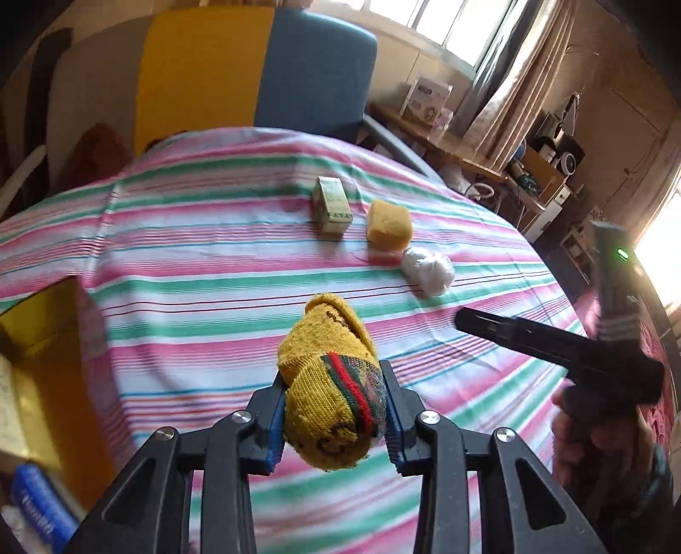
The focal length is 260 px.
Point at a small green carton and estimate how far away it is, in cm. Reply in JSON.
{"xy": [333, 211], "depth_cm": 28.9}
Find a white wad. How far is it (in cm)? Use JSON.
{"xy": [427, 269], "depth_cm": 29.1}
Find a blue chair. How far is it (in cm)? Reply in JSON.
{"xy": [315, 72], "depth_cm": 59.0}
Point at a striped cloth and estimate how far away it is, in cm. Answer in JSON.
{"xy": [191, 264], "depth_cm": 22.6}
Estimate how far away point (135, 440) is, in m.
0.12
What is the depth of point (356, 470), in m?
0.17
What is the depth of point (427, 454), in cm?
6.2
